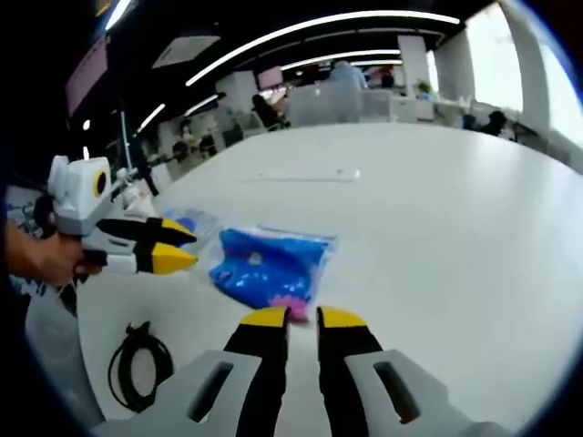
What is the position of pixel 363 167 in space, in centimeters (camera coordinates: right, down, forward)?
(13.3, -11.5, 37.8)

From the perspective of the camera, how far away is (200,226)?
0.31 meters

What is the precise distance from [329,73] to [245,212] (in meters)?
3.23

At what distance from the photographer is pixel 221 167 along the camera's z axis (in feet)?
2.07

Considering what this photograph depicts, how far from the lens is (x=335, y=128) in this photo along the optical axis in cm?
73.7

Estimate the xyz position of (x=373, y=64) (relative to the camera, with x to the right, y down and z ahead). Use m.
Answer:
(1.981, -4.288, 3.654)

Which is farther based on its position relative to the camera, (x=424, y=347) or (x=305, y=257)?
(x=305, y=257)

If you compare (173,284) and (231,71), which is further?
(231,71)

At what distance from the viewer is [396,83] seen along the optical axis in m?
3.74

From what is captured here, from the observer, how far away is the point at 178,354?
13.6 centimetres

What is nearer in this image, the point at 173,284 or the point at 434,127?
the point at 173,284

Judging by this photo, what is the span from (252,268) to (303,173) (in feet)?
0.89

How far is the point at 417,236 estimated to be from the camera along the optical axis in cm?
20.0

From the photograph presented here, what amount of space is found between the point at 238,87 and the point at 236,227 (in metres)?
5.78

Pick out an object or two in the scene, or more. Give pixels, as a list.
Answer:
- coiled black cable [138,365]

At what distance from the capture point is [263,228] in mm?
282

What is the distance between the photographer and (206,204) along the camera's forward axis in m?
0.41

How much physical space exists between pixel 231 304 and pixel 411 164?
41.0 centimetres
